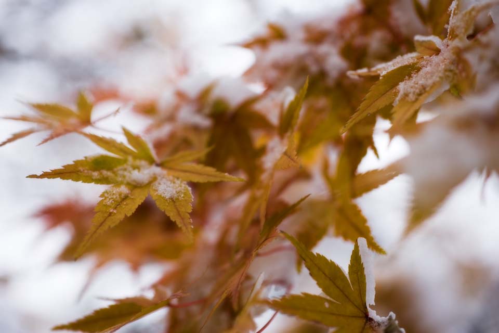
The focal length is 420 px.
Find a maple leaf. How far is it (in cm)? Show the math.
Location: (137, 182)
Edge pixels: (28, 176), (241, 179)
Apparent size = sqrt((241 - 28)^2 + (179 - 176)^2) = 213 px
Real size: about 6.0 cm
Depth = focal length * real size / apparent size = 420 * 6.0 / 213 = 11.8 cm
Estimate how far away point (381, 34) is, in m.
0.151
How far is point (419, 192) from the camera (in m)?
0.122
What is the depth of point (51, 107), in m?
0.135
